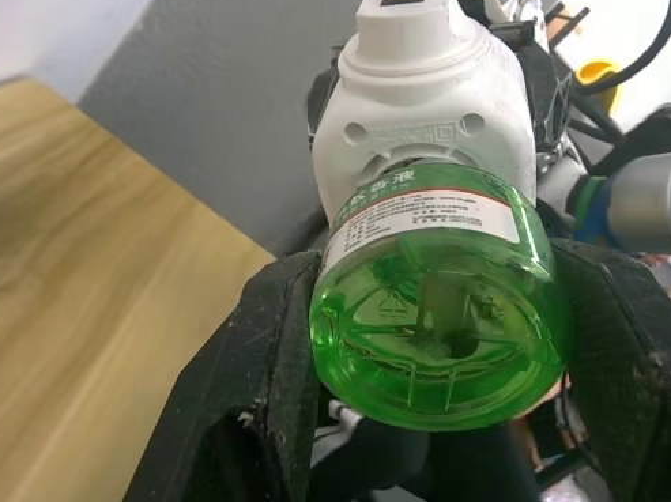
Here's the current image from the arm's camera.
Tell me if the translucent green plastic bottle is wider than 7cm.
Answer: nope
How far does the translucent green plastic bottle lie from the point of view of this shot? Round it.
Answer: approx. 9cm
